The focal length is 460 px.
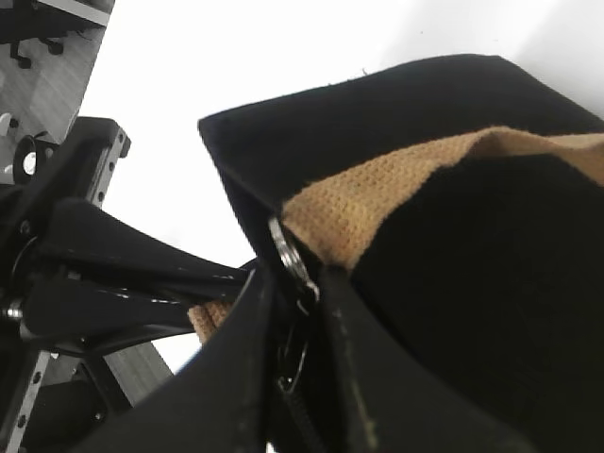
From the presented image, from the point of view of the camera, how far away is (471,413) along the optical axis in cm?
6.3

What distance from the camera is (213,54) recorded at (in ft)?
1.60

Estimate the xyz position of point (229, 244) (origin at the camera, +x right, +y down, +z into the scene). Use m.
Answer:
(-0.074, 0.035, 0.458)

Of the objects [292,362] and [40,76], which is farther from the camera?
[40,76]

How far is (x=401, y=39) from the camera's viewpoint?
34.3 centimetres

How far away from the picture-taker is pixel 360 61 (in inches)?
14.45

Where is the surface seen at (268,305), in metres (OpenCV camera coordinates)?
(-0.007, 0.020, 0.097)

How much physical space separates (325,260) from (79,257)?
0.12 m

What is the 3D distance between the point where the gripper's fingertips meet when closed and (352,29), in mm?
306

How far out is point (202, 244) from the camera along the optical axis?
19.10 inches

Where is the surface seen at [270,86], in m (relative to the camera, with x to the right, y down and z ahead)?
(-0.032, -0.115, 0.433)

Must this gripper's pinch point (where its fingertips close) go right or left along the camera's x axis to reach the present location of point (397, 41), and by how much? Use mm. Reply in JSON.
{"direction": "right", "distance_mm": 71}

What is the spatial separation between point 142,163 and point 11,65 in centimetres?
289.8

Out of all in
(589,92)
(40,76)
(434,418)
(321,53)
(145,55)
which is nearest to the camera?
(434,418)

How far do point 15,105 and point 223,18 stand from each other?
286.8 cm

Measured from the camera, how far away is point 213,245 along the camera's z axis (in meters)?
0.47

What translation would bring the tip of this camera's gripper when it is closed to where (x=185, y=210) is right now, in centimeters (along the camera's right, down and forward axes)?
(-12.9, -2.4, 38.8)

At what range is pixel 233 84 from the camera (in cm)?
46.7

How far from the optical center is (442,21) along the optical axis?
322mm

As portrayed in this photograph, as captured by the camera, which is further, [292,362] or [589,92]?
[589,92]

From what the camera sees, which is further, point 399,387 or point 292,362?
point 292,362

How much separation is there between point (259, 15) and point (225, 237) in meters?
0.22

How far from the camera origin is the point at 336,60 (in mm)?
382

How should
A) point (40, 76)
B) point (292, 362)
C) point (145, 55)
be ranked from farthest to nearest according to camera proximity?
point (40, 76), point (145, 55), point (292, 362)

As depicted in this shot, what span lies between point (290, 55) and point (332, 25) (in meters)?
0.05

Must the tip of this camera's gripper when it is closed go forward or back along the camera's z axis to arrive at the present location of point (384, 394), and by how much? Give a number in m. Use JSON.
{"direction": "back", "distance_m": 0.053}

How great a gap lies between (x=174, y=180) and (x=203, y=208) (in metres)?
0.06
